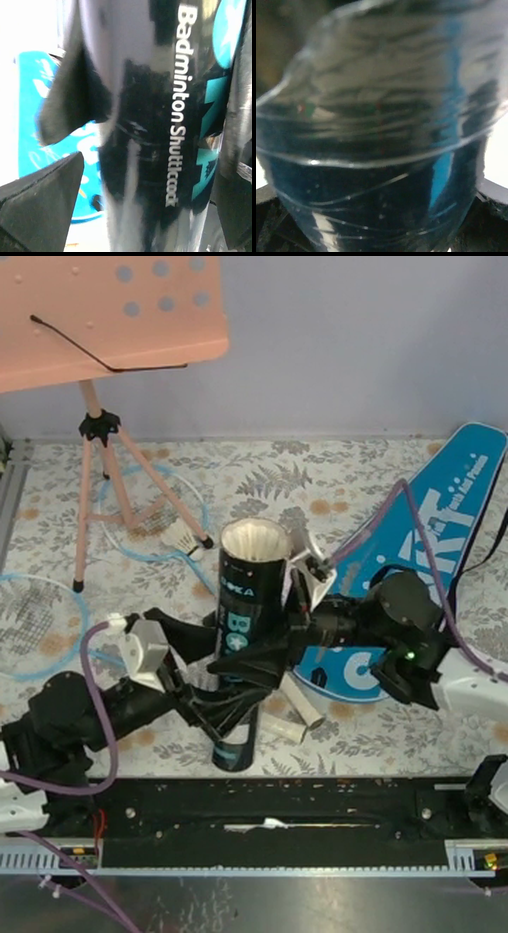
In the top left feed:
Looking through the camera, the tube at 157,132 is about 8.4 centimetres away.
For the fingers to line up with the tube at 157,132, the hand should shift 0.5 centimetres to the right.
